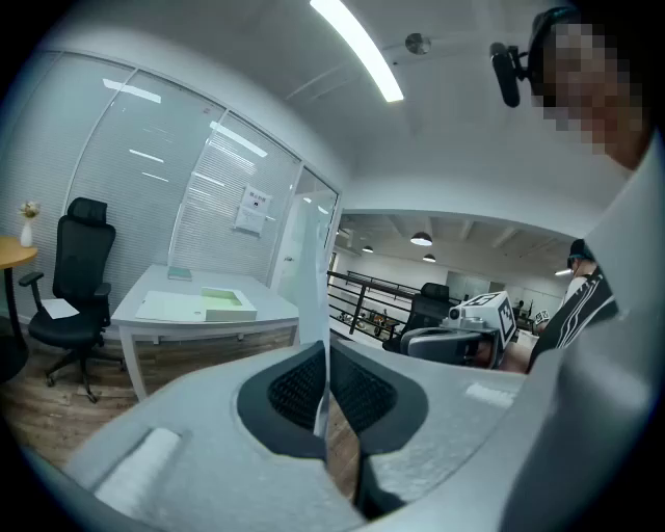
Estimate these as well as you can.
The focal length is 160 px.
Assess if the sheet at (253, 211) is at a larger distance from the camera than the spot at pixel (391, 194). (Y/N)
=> N
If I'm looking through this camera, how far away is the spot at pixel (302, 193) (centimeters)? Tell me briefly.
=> Relative to the camera, the spot at pixel (302, 193) sits at a depth of 216.5 centimeters.
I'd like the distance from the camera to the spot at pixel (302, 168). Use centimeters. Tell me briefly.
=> The distance from the camera to the spot at pixel (302, 168) is 202.2 centimeters.
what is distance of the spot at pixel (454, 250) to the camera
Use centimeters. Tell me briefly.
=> The distance between the lens and the spot at pixel (454, 250) is 469.4 centimeters.
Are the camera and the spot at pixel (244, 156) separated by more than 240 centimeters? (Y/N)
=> N
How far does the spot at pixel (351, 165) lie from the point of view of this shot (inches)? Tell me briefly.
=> Relative to the camera, the spot at pixel (351, 165) sits at a depth of 109.0 inches.
